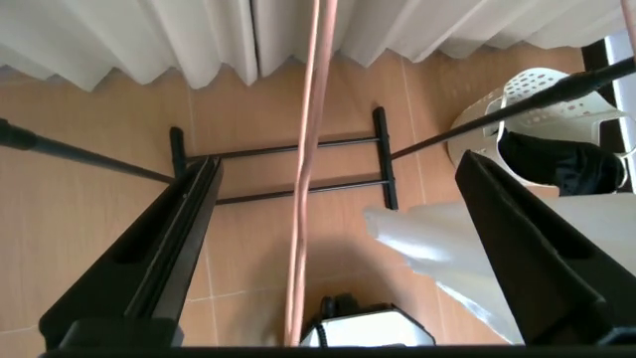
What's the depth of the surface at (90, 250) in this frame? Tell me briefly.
Around 107.4 cm.
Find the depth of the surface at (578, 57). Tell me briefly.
Estimated at 139.0 cm.
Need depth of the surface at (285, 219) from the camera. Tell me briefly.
The camera is 117.3 cm from the surface at (285, 219).
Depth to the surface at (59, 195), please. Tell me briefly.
Close to 107.8 cm.
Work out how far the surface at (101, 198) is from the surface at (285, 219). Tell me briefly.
Estimated: 62.6 cm.
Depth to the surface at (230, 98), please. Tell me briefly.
117.9 cm.
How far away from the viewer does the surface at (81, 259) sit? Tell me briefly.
Approximately 106.8 cm.
